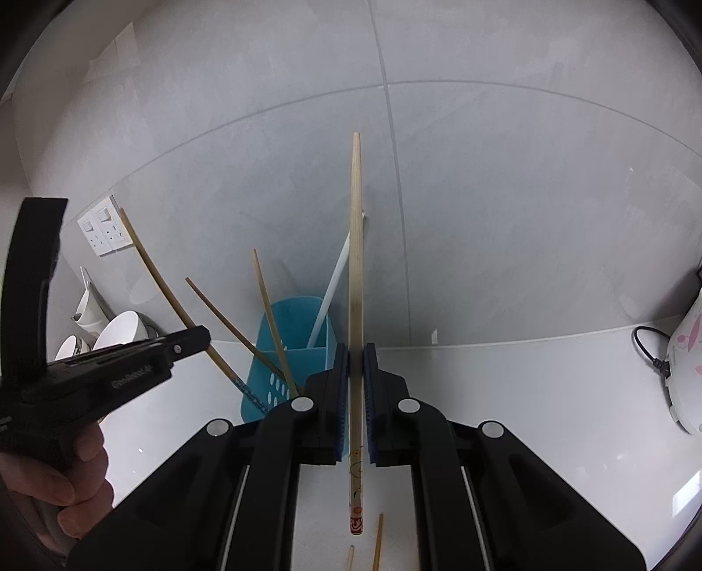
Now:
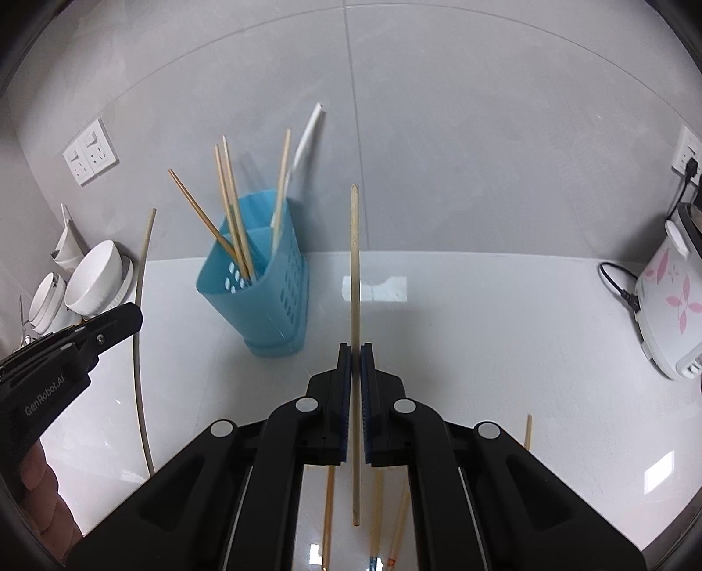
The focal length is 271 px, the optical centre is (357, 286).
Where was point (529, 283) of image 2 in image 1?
[567, 366]
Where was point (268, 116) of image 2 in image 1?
[301, 219]
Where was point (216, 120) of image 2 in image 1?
[241, 218]
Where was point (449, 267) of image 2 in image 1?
[491, 359]
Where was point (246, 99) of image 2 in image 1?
[274, 199]
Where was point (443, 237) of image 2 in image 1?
[485, 331]
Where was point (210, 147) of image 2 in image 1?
[237, 246]
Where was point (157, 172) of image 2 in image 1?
[179, 263]
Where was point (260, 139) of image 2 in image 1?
[294, 243]
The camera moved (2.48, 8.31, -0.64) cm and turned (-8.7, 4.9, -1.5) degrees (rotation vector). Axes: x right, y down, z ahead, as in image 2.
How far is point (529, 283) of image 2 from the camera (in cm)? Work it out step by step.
In image 1: (567, 366)
Lens distortion: too large to triangulate
Depth by eye ≈ 34.6 cm
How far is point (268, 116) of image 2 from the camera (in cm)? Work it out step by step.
In image 1: (301, 219)
Lens distortion: too large to triangulate
Depth by eye ≈ 24.4 cm
